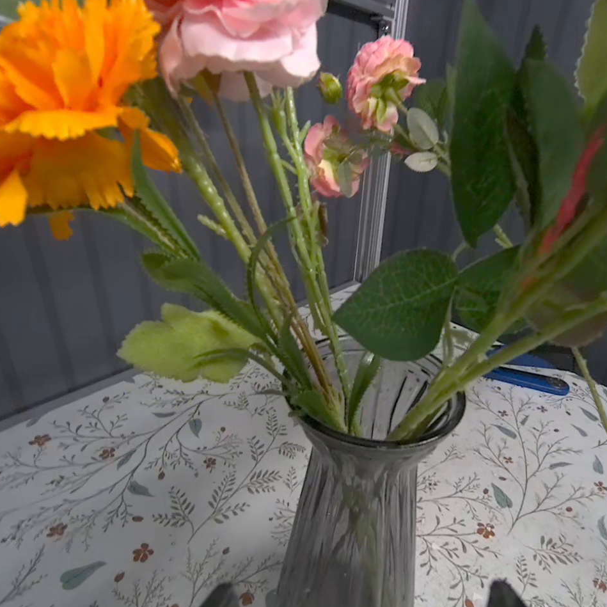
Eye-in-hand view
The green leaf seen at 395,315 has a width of 1.4 in.
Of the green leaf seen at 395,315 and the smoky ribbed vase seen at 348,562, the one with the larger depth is the smoky ribbed vase.
